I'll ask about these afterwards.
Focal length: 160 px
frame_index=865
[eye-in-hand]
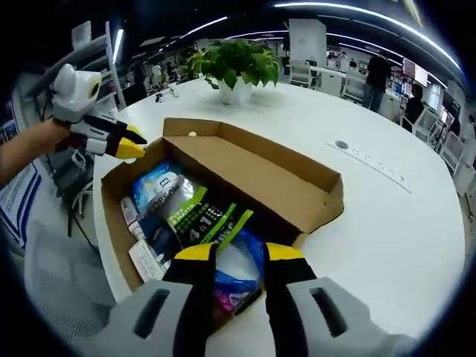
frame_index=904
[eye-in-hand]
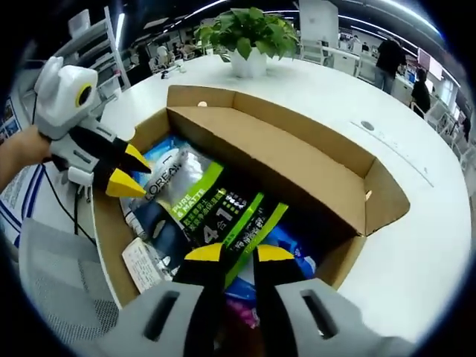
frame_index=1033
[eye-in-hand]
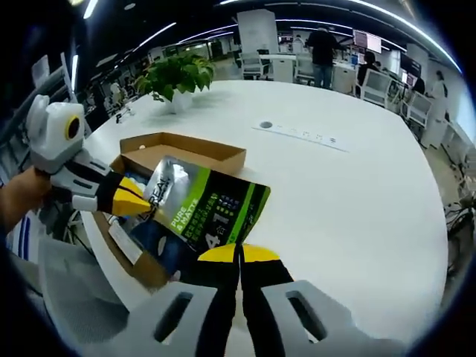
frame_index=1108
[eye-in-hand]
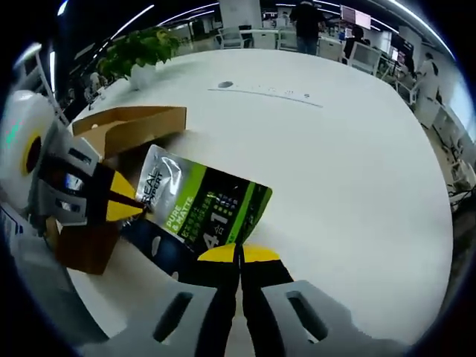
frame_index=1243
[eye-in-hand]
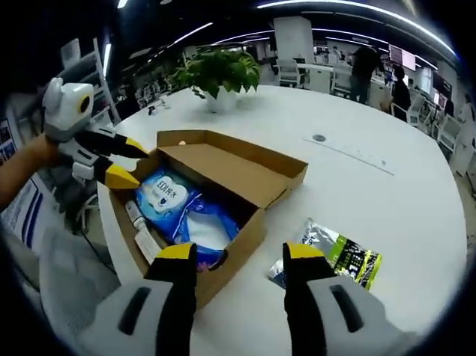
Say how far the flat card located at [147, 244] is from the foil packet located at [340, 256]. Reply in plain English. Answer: It comes to 0.285 metres.
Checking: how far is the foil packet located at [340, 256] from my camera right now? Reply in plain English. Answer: Its depth is about 0.182 metres.
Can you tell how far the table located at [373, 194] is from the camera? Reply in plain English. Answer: Its depth is about 0.244 metres.
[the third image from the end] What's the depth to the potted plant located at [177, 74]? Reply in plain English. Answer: I'd estimate 0.520 metres.
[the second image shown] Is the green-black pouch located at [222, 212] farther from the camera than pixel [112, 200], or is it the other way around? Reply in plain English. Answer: I'd go with pixel [112, 200].
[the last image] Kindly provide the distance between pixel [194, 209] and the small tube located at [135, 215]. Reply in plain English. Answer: They're about 0.149 metres apart.
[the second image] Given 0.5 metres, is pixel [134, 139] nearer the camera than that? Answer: Yes.
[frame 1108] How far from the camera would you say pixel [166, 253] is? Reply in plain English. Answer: Roughly 0.136 metres from the viewpoint.
